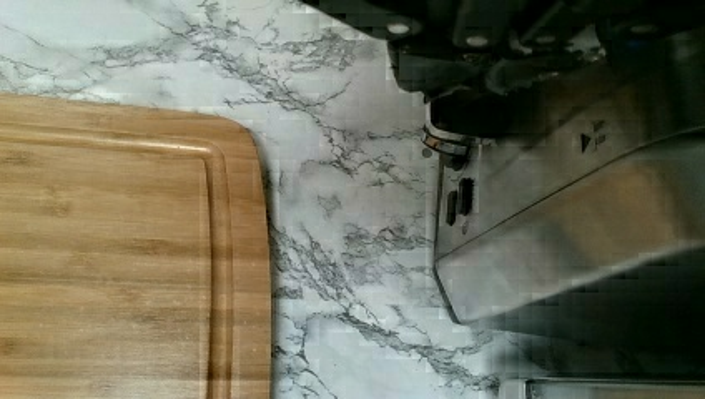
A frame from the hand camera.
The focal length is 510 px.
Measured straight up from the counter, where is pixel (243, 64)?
About 0.0 centimeters.

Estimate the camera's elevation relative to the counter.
About 25.6 centimeters.

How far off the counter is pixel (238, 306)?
About 1.8 centimeters.

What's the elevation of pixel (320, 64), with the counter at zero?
About 0.0 centimeters.

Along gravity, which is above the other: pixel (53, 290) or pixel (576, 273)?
Pixel (576, 273).

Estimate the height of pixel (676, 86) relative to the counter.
About 16.5 centimeters.

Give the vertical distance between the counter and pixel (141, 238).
About 1.9 centimeters.

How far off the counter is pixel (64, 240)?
About 2.0 centimeters.

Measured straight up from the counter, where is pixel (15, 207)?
About 2.0 centimeters.

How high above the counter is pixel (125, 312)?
About 1.9 centimeters.

